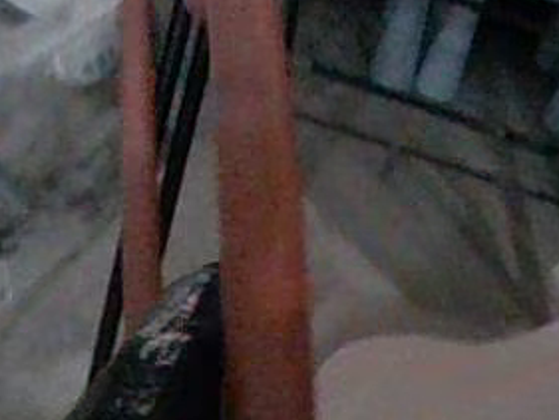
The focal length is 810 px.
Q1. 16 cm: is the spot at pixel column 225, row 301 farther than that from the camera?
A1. No.

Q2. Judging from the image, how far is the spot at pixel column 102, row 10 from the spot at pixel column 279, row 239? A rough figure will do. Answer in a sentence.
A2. The direct distance between the spot at pixel column 102, row 10 and the spot at pixel column 279, row 239 works out to 102 cm.

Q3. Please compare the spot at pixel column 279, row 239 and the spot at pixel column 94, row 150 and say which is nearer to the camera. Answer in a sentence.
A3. Of the spot at pixel column 279, row 239 and the spot at pixel column 94, row 150, the lower depth value goes to the spot at pixel column 279, row 239.

